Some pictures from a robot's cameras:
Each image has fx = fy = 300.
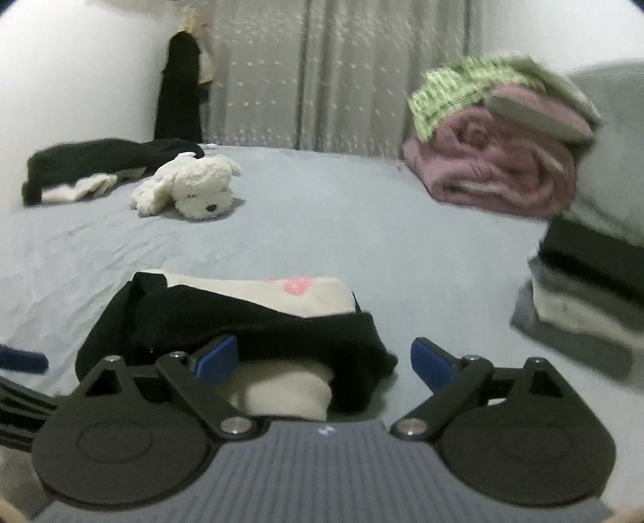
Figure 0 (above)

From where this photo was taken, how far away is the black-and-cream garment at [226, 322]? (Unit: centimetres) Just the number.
14.8
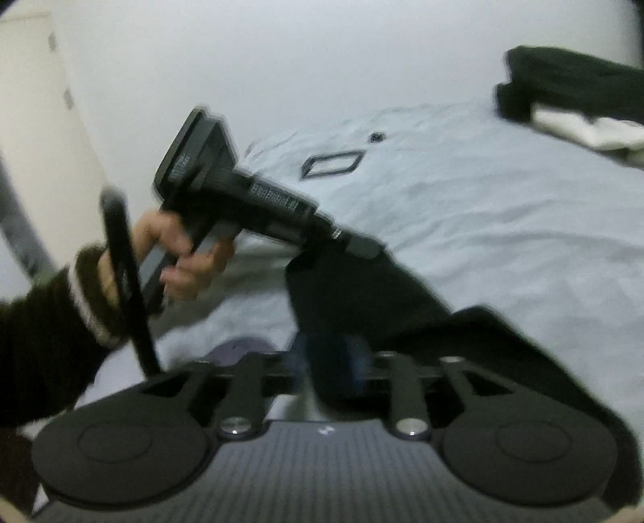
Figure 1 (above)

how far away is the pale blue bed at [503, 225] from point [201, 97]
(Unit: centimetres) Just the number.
117.6
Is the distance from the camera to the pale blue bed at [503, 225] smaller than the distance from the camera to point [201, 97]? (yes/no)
Yes
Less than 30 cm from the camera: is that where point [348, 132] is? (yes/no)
No
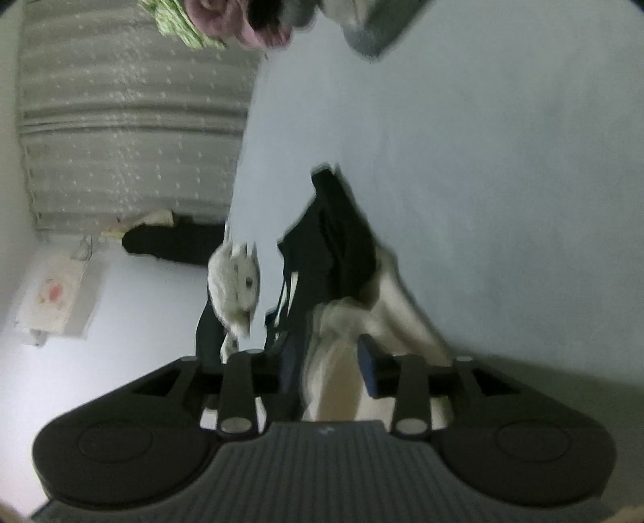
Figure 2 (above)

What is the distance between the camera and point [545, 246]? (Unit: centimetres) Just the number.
9.6
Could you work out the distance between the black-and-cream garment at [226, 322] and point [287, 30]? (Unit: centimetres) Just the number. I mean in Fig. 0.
255.9
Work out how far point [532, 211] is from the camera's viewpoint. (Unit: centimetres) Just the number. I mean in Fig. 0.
75.6
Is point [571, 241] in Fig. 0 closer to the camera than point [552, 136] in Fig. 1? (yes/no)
Yes
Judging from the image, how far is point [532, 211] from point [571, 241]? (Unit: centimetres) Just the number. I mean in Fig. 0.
61.0
